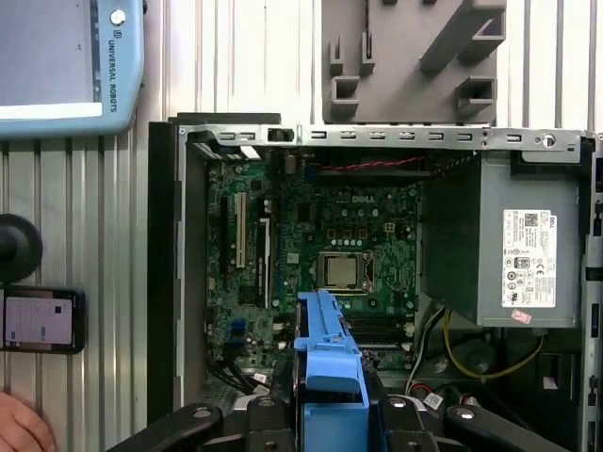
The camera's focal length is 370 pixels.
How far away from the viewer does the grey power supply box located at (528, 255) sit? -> 29.2 cm
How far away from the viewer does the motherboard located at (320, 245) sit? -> 43.5 cm
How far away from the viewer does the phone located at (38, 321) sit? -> 44.6 cm
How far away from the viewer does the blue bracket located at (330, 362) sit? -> 12.9 cm
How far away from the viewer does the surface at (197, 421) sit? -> 10.1 cm
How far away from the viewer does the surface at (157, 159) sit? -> 28.0 cm
